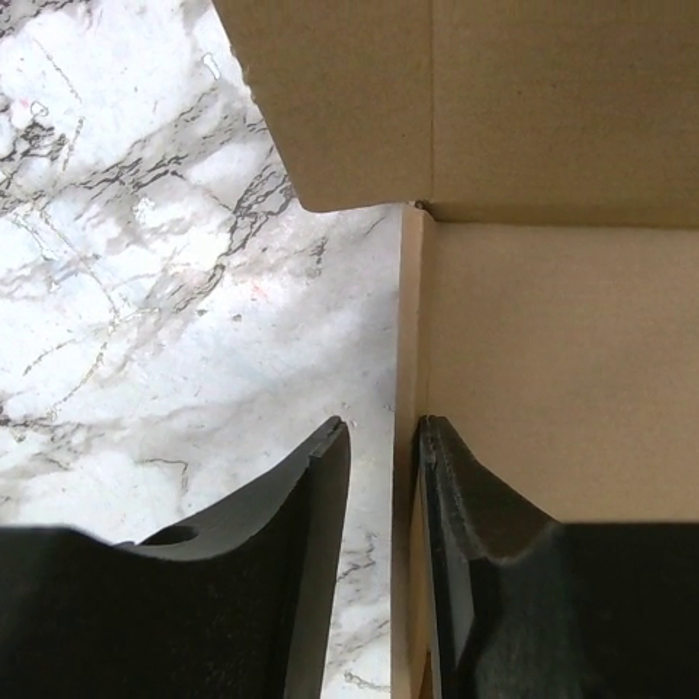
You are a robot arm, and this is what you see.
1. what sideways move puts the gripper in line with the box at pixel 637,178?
Right 5 centimeters
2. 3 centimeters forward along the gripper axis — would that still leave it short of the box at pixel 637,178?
No
